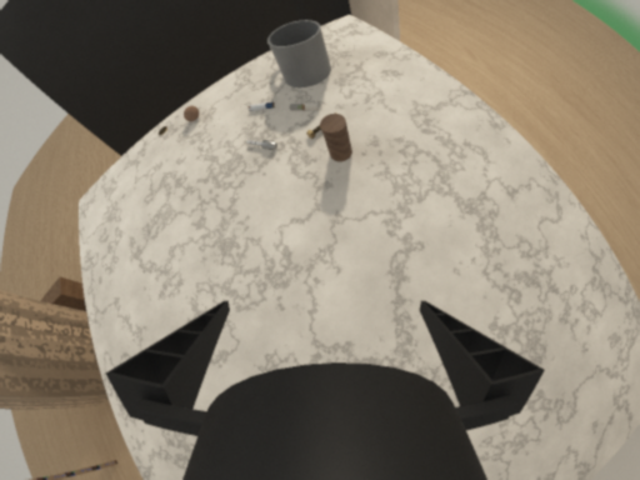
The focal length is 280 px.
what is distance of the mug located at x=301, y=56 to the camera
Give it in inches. 14.1
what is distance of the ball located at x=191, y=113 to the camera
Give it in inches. 16.9
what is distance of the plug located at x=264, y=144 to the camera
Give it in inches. 14.8
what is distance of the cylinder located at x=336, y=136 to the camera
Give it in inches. 12.0
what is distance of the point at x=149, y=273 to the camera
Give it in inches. 14.4
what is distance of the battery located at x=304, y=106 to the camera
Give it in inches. 15.3
